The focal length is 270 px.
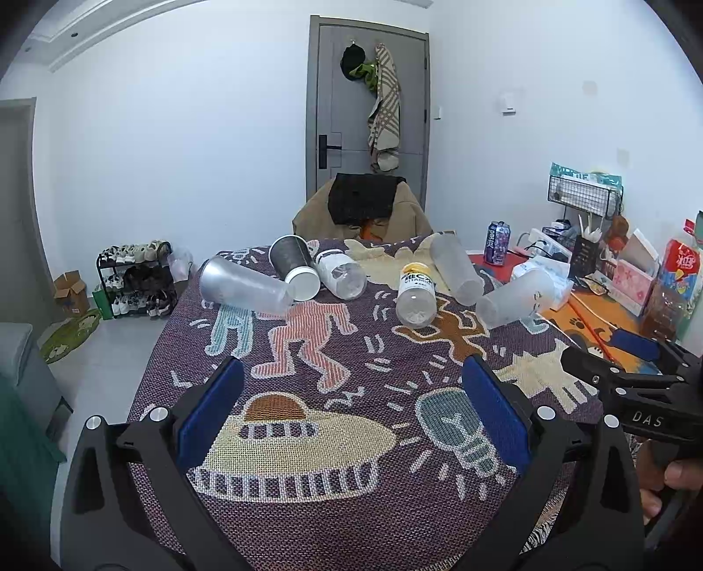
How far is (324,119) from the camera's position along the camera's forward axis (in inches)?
61.96

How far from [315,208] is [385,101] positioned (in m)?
0.982

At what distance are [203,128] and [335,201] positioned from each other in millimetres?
1167

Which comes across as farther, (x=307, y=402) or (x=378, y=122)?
(x=378, y=122)

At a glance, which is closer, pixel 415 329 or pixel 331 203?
pixel 415 329

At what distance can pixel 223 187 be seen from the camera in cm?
161.0

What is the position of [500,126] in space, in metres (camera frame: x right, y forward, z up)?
(0.769, 1.074, 0.801)

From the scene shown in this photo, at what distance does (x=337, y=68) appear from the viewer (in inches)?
55.75

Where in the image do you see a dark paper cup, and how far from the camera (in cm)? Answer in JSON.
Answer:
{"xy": [295, 266], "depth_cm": 47.2}

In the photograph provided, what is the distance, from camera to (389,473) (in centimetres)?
20.4

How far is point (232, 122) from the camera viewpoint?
4.713 feet

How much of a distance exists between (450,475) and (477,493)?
3.5cm

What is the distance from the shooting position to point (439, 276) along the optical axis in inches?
22.92

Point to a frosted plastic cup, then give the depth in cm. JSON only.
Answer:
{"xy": [244, 286], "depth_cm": 42.2}

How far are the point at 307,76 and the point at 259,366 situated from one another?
1836mm

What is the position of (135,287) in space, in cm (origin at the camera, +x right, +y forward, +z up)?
(-157.8, 151.9, -4.0)

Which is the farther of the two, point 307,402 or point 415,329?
point 415,329

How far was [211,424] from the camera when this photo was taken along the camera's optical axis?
0.251 ft

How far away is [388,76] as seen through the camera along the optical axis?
1.416 meters
